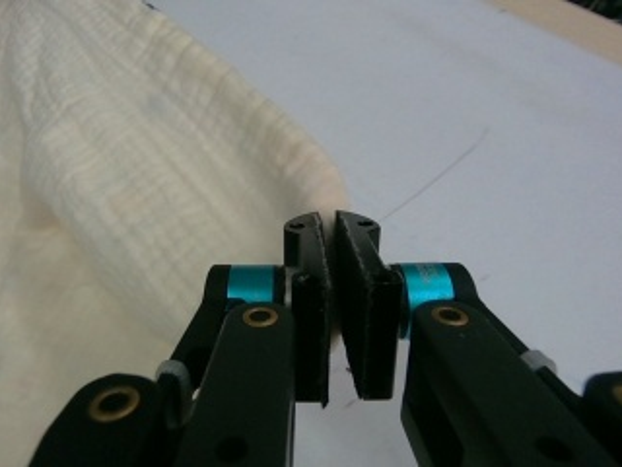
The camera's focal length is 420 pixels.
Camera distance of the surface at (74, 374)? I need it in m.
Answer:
0.175
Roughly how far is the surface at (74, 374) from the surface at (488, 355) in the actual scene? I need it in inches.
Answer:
6.9
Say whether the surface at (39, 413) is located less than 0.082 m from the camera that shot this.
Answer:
No.
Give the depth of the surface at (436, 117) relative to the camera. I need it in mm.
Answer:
264
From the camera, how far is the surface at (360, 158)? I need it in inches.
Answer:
9.7
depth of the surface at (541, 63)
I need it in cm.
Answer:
29.2
